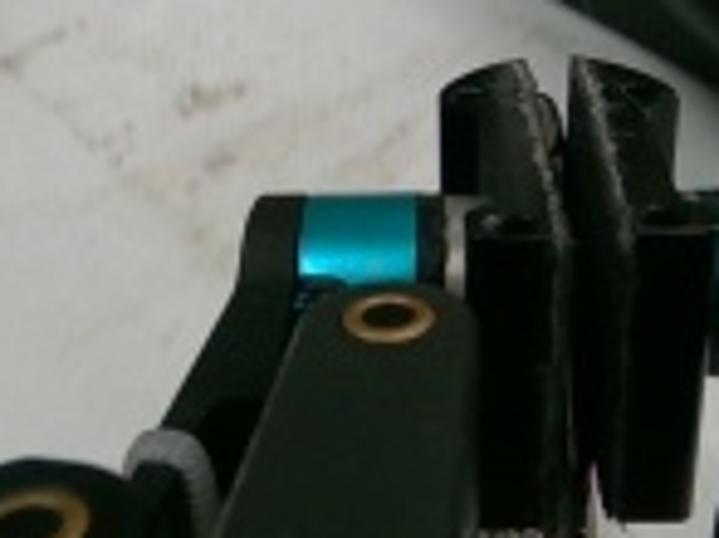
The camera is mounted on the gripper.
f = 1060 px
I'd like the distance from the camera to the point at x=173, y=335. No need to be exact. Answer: Seen from the camera, the point at x=173, y=335 lies at a depth of 10 in.
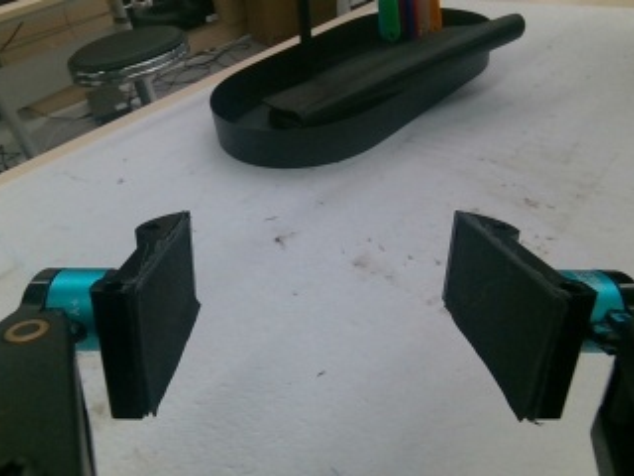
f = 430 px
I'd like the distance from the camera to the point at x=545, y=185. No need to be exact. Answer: Seen from the camera, the point at x=545, y=185 lies at a depth of 10 in.
